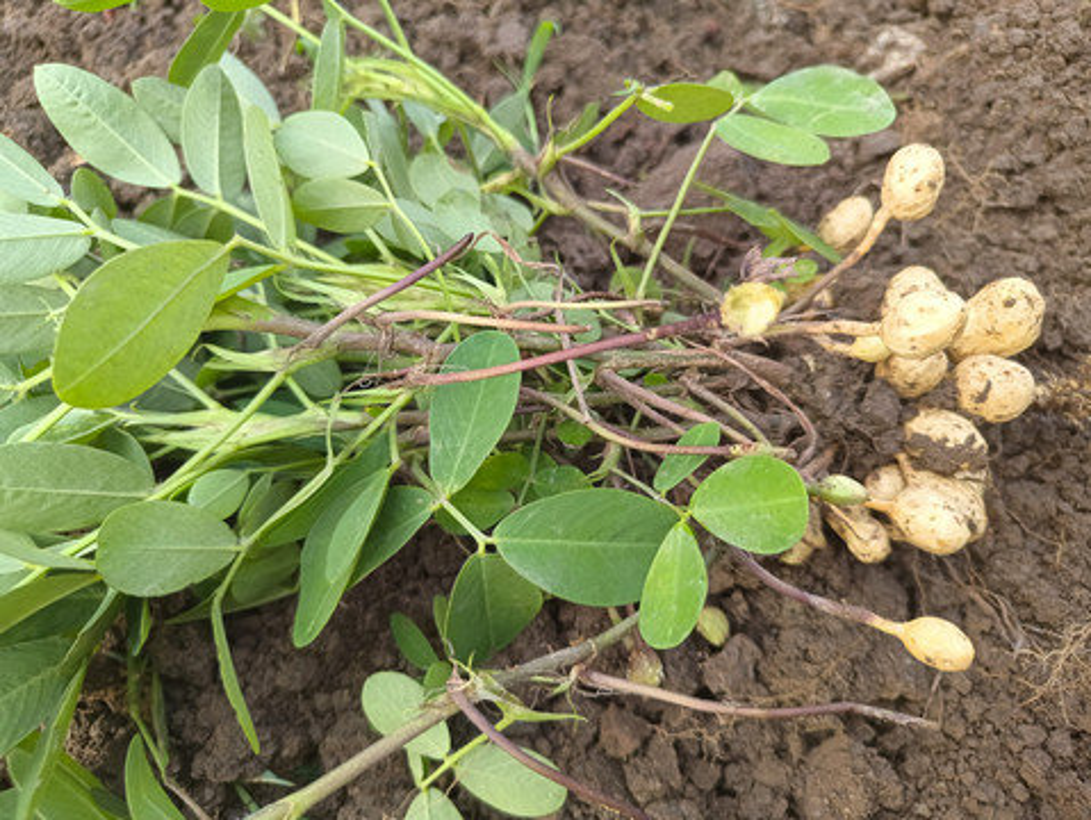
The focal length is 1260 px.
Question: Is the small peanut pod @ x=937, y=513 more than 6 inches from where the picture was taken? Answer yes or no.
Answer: Yes

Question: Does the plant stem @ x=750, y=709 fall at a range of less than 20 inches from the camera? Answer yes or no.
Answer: Yes

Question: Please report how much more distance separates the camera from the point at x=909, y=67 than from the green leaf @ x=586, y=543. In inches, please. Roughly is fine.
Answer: 4 inches

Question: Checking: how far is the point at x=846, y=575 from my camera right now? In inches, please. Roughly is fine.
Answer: 13 inches

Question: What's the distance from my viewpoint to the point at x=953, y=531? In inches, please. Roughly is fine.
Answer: 12 inches

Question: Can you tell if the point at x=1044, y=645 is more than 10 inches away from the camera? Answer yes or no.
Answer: Yes

